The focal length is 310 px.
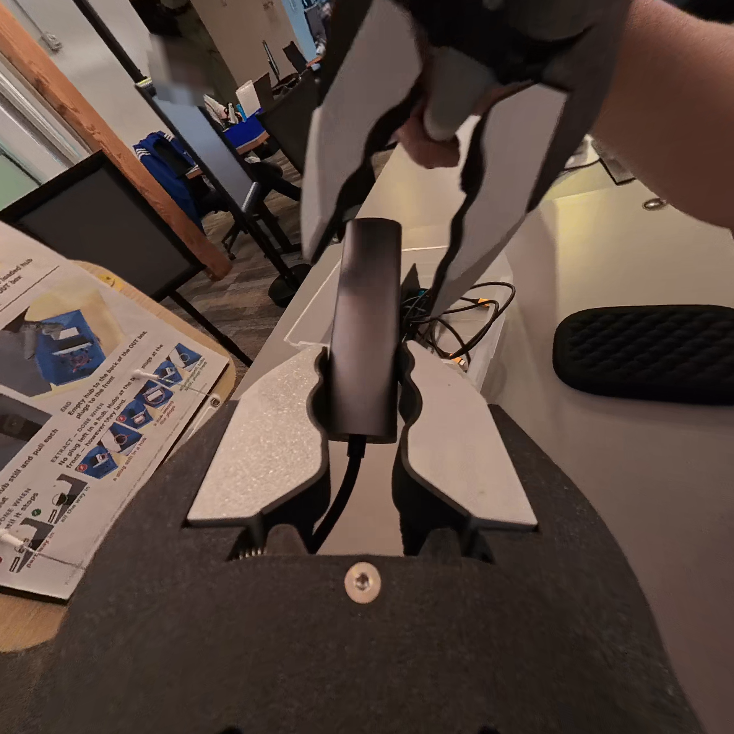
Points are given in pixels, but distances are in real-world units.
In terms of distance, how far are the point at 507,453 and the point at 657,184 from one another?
0.27 metres

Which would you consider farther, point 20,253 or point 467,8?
point 20,253

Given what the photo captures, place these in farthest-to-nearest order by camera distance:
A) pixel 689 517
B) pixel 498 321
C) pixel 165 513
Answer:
pixel 498 321 > pixel 689 517 > pixel 165 513

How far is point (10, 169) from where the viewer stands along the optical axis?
2803mm

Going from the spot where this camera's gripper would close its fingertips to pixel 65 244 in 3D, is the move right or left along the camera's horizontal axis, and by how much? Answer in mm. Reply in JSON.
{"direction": "left", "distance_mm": 678}

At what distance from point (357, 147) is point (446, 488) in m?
0.12

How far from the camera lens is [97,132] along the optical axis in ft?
6.91

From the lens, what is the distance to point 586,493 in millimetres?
304

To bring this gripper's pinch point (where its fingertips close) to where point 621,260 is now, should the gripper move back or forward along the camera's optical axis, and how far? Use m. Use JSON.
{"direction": "forward", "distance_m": 0.308}

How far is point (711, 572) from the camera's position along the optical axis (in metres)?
0.24

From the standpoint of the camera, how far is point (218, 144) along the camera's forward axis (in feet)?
2.76

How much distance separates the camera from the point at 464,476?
71 millimetres

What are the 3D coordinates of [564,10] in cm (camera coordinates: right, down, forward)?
(6.7, -12.0, 10.4)

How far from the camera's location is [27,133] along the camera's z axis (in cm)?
276.5

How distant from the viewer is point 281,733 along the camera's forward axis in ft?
0.12

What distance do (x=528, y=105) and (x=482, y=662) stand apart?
161 millimetres

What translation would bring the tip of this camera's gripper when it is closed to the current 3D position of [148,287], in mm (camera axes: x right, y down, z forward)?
(-589, -205, 686)

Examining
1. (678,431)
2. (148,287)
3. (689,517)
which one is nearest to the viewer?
(689,517)

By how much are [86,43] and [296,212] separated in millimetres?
3239

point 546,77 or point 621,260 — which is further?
point 621,260

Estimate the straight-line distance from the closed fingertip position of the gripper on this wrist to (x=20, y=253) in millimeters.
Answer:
413

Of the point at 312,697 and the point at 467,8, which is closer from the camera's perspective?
the point at 312,697

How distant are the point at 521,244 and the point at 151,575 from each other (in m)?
0.65

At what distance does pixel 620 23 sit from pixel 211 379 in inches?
17.47

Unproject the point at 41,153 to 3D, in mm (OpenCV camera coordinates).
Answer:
(-2999, -1964, 2837)

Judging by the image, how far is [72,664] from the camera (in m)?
0.04

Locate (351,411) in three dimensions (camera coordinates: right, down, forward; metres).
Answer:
(-0.006, 0.017, 0.114)
